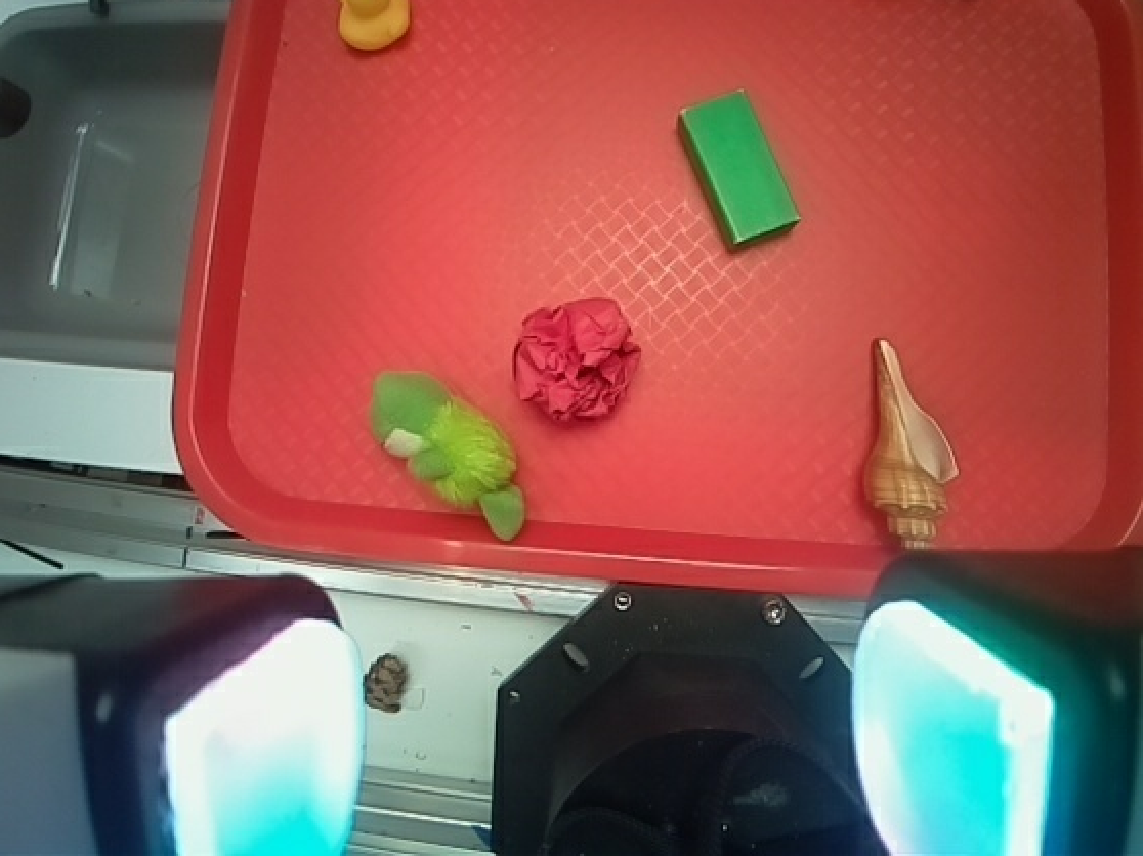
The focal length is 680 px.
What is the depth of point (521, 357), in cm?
25.1
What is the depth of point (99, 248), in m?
0.317
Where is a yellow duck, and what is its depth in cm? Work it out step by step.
Position in the image: (375, 5)
Endpoints: (341, 10), (408, 10)
Span in pixels = 408 - 341 = 67 px
Physical span ≈ 3.0 cm
Depth = focal length · physical span / span in pixels = 680 · 3.0 / 67 = 30.4 cm
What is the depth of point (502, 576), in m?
0.277
